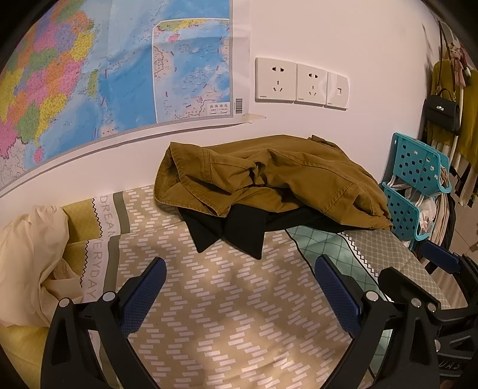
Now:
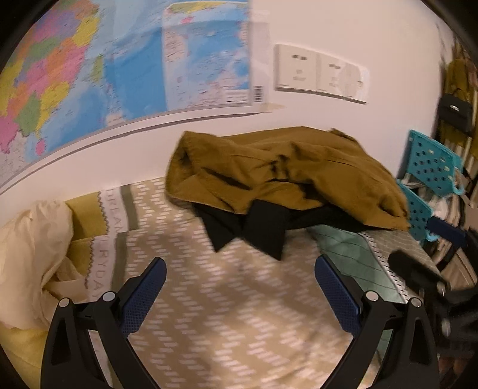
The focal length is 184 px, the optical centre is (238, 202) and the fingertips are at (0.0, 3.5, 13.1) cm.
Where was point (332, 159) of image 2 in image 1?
[308, 164]
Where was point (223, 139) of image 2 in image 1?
[205, 149]
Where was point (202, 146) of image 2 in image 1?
[185, 156]
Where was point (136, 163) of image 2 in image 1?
[128, 172]
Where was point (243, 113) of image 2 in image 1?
[225, 124]
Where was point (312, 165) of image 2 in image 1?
[289, 170]
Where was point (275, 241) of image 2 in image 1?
[255, 241]
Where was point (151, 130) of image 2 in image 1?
[141, 141]
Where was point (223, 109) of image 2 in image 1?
[206, 121]
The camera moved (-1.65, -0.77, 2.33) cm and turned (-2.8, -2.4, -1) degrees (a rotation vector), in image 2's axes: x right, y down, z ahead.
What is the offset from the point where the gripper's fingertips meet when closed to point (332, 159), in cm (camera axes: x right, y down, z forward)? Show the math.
Match in image 1: (308, 164)
Lens distortion: too large to triangulate
Depth ≈ 25.0 cm
Right of the camera ≈ 14.3 cm
Down from the camera ≈ -6.5 cm
From the fingertips = (right, down, depth) − fingertips = (14.3, -6.5, 25.0) − (0.0, 3.5, 13.1) = (14.3, -10.0, 11.9) cm
Between the fingers? no
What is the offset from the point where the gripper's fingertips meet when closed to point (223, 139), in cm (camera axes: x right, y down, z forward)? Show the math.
Match in image 1: (205, 149)
Lens distortion: small
Corrected for the turn = (205, 149) rotated by (2.8, 2.4, 1) degrees = (213, 139)
Disparity in x = 213 − 223 = -10 px
Pixels from centre = 213 − 238 = -25 px
Depth = (focal length × move right − pixels from centre × move ahead) ÷ disparity = (184 × (-1.65) − (-25) × 2.33) ÷ (-10) = (-303.6 − (-58.25)) ÷ (-10) = -245.35 ÷ (-10) = 24.5 cm
Right of the camera ≈ -2.1 cm
Down from the camera ≈ -8.7 cm
From the fingertips = (right, down, depth) − fingertips = (-2.1, -8.7, 24.5) − (0.0, 3.5, 13.1) = (-2.1, -12.2, 11.4) cm
Between the fingers? no
